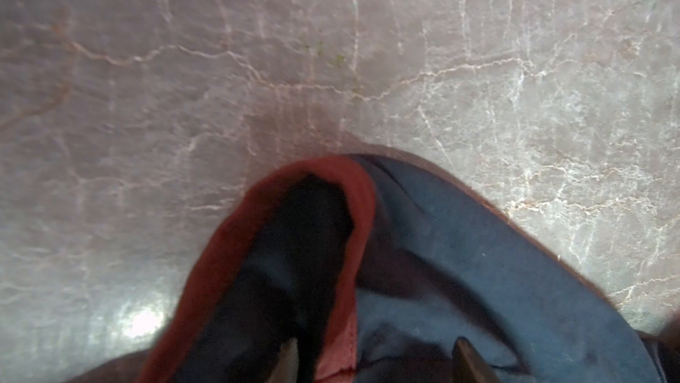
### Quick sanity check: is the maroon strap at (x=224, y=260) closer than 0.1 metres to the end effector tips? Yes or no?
Yes.

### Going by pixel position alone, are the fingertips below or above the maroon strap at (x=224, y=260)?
Below.

